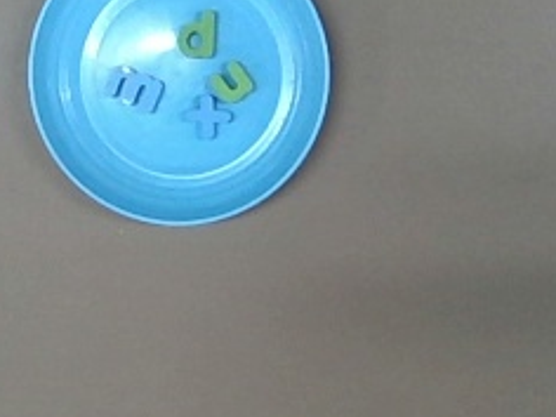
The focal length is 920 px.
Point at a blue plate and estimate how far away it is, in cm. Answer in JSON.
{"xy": [180, 55], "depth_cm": 61.8}
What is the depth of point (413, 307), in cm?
63.1
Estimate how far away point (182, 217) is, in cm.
61.2
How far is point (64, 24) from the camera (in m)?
0.61
